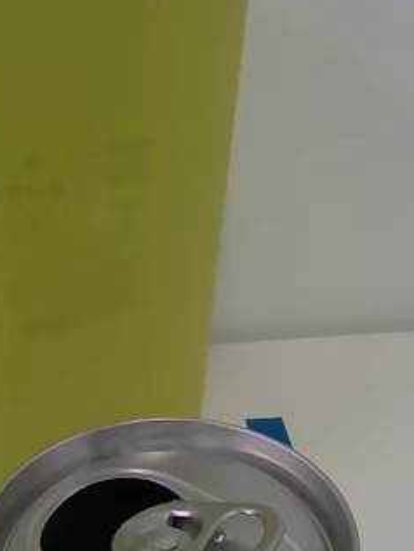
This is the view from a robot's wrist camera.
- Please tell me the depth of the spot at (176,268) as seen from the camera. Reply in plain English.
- The distance between the lens and the spot at (176,268) is 0.229 m.
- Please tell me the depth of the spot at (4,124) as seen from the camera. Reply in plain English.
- The distance between the lens and the spot at (4,124) is 0.174 m.
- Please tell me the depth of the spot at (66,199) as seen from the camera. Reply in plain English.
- The distance between the lens and the spot at (66,199) is 0.190 m.
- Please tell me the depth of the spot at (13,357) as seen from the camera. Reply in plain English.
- The distance between the lens and the spot at (13,357) is 0.205 m.
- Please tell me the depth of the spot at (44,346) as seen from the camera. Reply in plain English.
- The distance between the lens and the spot at (44,346) is 0.207 m.
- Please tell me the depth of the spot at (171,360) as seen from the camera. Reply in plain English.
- The distance between the lens and the spot at (171,360) is 0.247 m.
